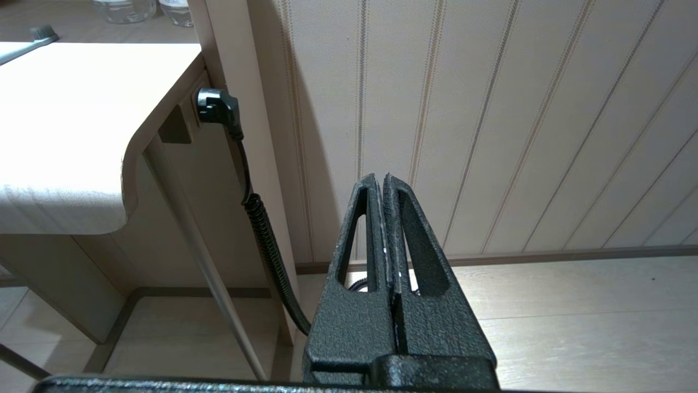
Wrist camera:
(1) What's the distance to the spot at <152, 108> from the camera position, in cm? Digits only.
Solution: 27.0
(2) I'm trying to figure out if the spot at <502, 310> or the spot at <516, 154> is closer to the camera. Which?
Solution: spot at <516, 154>
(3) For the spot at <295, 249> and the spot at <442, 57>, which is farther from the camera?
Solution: spot at <295, 249>
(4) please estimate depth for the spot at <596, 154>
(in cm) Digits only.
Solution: 68.2
